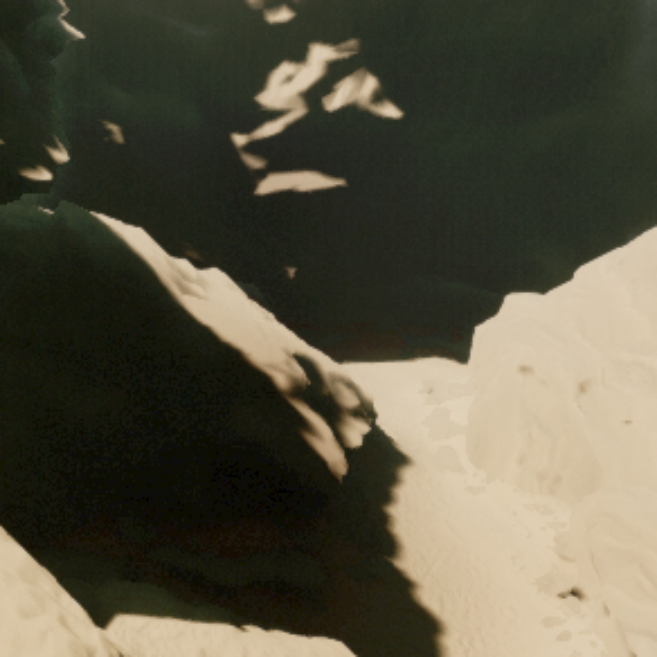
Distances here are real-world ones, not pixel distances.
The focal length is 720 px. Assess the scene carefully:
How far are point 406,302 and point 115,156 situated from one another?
2826 cm

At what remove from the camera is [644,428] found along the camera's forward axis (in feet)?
109

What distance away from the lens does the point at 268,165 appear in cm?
5868

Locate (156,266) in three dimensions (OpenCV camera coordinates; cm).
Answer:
(-690, -229, 2871)

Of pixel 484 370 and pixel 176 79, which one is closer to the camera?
pixel 484 370

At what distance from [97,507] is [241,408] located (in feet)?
21.2

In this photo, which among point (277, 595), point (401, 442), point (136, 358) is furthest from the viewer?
point (401, 442)

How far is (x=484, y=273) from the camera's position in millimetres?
66097

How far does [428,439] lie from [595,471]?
10324 mm

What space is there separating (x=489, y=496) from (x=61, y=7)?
87.8 feet

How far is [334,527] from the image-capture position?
28472mm

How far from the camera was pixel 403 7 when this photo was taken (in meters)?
58.5

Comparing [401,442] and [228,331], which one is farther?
[401,442]

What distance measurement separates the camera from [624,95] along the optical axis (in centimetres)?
7128

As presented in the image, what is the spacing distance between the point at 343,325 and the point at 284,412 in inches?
1531

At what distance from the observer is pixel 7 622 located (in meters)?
10.0

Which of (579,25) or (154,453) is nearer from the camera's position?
(154,453)

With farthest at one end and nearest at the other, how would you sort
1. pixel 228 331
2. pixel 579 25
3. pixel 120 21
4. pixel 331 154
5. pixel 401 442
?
pixel 579 25, pixel 331 154, pixel 120 21, pixel 401 442, pixel 228 331

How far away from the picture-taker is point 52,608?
11.1 m

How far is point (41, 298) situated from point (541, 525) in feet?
76.0

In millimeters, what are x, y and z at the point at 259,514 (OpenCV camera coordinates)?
(-2667, 7207, 26897)

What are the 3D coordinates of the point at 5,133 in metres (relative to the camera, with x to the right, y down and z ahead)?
(-7.15, -4.18, 16.03)

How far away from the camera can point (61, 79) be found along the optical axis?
5148 centimetres
